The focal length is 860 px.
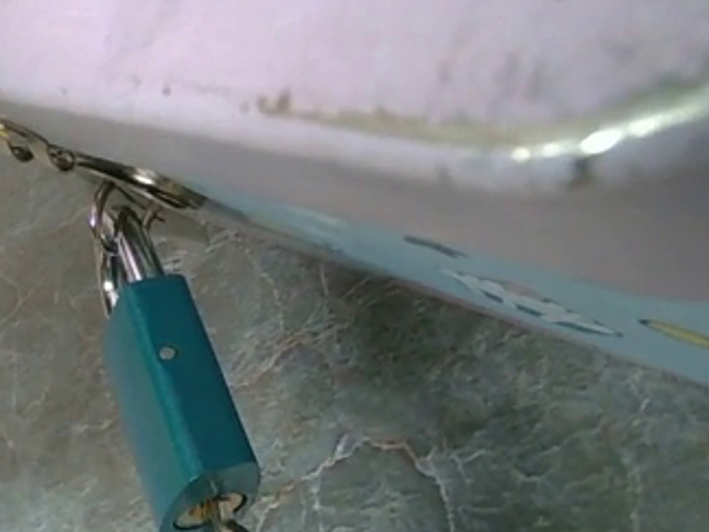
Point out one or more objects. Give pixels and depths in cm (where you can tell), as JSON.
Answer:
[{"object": "grey marbled floor", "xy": [541, 493], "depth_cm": 10.5}, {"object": "hasp", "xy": [132, 193]}, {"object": "padlock", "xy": [178, 406], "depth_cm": 8.7}]

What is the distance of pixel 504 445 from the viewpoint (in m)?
0.110

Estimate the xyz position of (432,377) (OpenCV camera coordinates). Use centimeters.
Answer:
(1.1, 1.6, 12.0)

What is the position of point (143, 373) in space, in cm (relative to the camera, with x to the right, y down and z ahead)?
(-2.3, 1.1, 9.0)

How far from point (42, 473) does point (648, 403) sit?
0.412 feet

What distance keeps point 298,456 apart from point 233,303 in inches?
1.33

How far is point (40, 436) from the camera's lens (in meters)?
0.178

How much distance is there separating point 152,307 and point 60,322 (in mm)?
104

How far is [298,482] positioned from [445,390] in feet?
0.093

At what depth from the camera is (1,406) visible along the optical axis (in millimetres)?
193

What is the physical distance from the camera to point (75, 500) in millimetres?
163

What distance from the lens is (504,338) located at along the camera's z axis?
0.379 feet

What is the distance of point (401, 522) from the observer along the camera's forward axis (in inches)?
4.57

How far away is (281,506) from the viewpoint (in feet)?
0.426

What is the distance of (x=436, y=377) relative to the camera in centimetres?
12.0
